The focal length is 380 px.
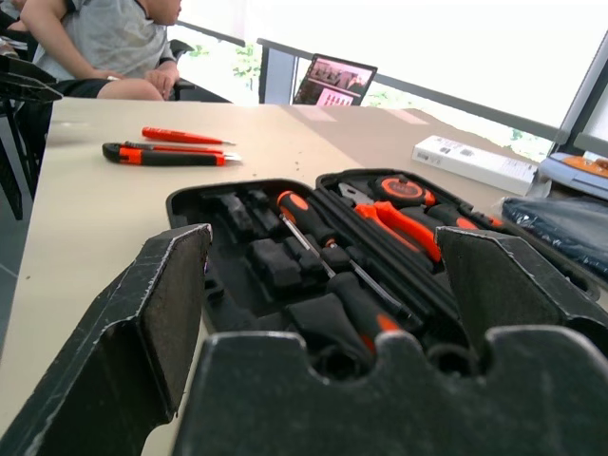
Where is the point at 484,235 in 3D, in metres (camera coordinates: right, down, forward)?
(0.040, 0.002, 0.081)

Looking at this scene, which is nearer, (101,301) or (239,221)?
(101,301)

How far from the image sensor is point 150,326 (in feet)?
0.198

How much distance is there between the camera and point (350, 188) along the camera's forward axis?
15.23 inches

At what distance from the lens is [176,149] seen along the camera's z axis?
0.439 meters

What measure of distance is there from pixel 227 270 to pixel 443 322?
0.150 m

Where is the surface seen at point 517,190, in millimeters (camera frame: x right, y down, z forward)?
(295, -48, 508)

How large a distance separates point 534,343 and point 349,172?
0.375m

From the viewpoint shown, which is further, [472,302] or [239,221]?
[239,221]

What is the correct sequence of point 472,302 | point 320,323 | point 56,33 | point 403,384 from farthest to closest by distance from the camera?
point 56,33
point 320,323
point 472,302
point 403,384

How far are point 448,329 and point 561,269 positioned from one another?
0.137 metres

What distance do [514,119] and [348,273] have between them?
765 mm

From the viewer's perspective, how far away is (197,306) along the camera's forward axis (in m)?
0.089

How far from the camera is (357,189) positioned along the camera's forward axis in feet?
1.291

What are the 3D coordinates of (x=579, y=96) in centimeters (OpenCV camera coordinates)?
(55.3, -25.6, 74.0)

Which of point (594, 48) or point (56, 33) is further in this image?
point (56, 33)

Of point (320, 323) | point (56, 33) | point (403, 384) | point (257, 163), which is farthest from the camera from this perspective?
point (56, 33)

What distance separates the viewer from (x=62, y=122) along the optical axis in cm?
49.2

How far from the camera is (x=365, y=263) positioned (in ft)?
0.929

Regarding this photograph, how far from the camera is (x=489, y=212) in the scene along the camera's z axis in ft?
1.471

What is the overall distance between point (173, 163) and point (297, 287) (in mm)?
251

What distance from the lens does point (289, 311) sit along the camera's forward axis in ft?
0.744

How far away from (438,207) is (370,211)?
3.20 inches
